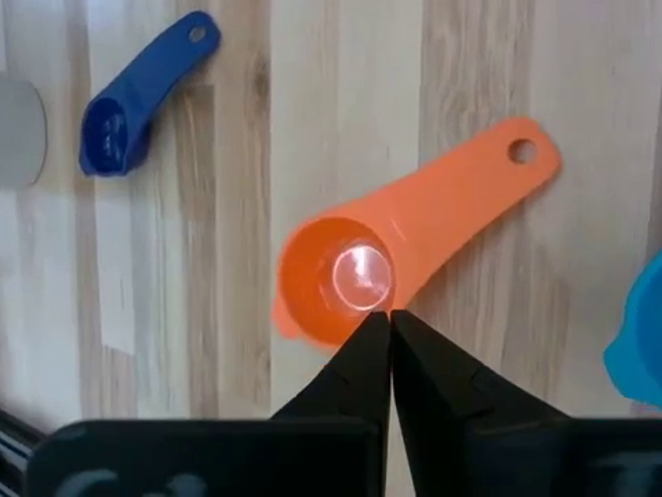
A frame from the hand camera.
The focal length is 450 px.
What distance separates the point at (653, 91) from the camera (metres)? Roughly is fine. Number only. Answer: 0.16
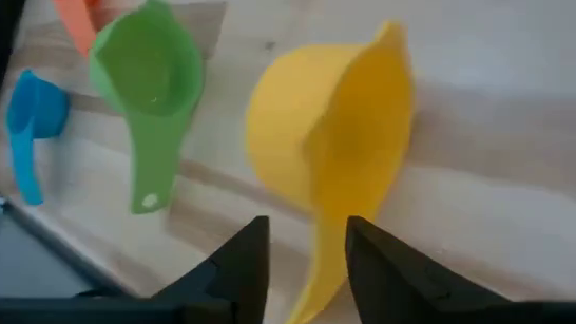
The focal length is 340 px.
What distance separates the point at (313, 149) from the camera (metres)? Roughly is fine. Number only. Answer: 0.11
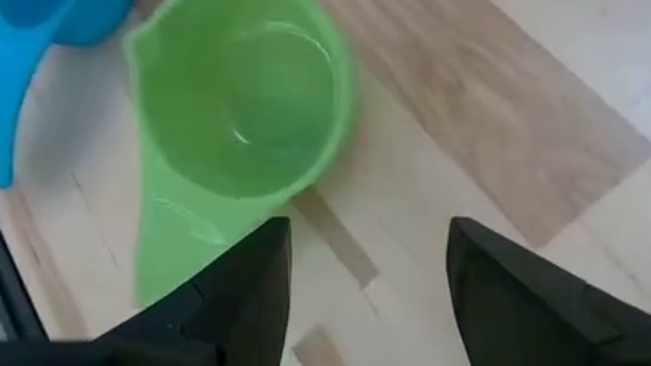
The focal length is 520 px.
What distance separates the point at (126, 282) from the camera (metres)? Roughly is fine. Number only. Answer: 0.22
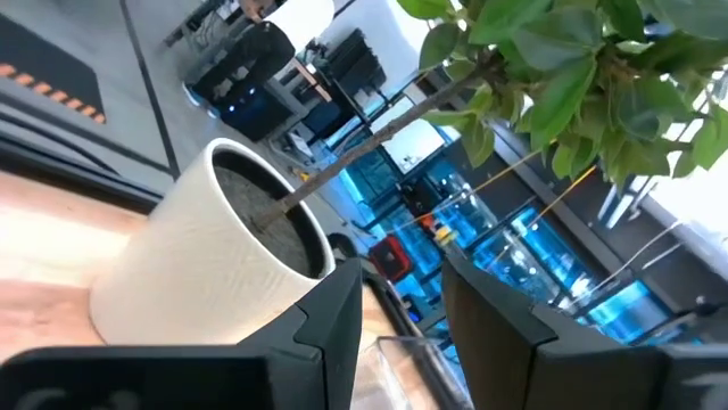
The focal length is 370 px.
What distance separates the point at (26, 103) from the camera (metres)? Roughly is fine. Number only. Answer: 1.43
